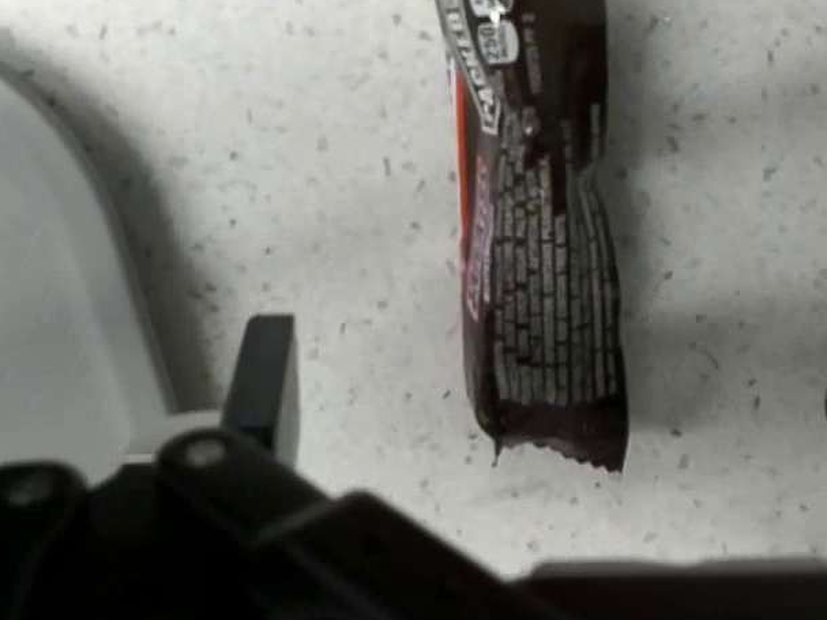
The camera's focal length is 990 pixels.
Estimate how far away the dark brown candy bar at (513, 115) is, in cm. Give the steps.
Physical size ≈ 2.8 cm
Opposite edges: (456, 120), (608, 107)
Apparent size = √((608 − 456)² + (120 − 107)²) = 153 px
Distance = focal length × physical size / apparent size = 990 × 2.8 / 153 = 18.1 cm
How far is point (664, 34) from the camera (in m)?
0.203
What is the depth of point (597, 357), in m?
0.191
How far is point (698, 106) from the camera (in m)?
0.206
